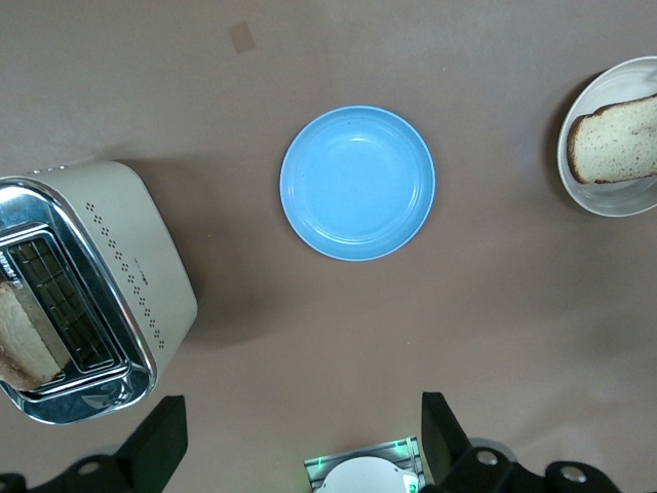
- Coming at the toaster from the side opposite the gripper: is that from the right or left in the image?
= left
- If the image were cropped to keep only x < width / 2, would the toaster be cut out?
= no
